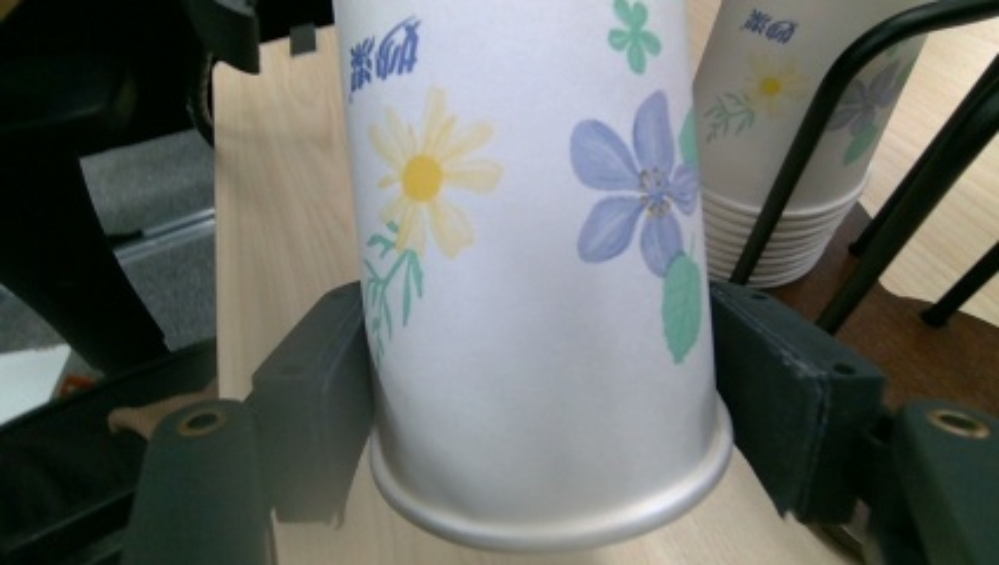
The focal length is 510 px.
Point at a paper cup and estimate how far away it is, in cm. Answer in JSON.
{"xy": [528, 236], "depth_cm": 5.4}
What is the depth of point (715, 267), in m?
0.207
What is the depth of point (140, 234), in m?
1.293
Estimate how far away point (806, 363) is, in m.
0.063
